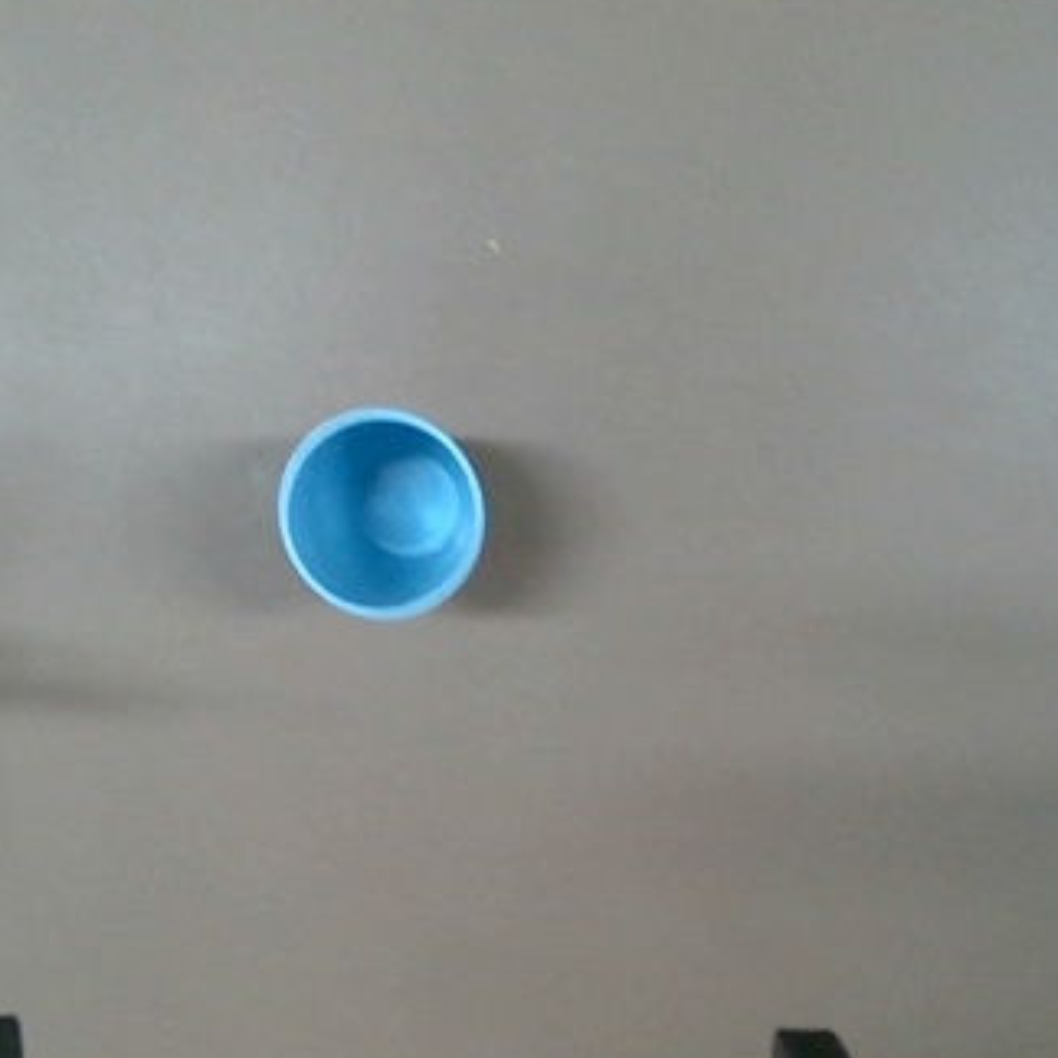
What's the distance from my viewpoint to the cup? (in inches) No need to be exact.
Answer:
23 inches
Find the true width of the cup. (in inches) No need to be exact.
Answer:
3 inches
